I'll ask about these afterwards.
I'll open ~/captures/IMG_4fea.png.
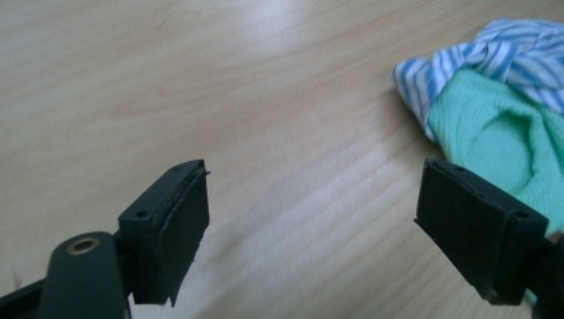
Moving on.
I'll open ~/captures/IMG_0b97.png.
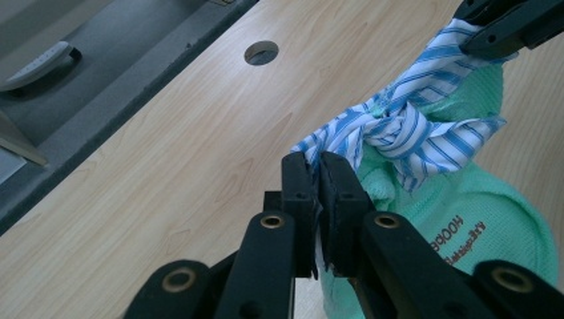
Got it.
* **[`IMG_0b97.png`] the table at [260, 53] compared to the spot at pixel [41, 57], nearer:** The table at [260, 53]
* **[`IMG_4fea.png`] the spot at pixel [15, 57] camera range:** 18.0 cm
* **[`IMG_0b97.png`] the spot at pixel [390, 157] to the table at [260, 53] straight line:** 33.7 cm
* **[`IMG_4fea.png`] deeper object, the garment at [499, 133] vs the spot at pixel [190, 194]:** The garment at [499, 133]
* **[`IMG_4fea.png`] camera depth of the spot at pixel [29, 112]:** 16.3 cm
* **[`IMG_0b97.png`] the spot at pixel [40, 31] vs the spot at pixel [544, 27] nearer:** The spot at pixel [544, 27]
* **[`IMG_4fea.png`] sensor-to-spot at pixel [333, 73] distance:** 18.5 cm
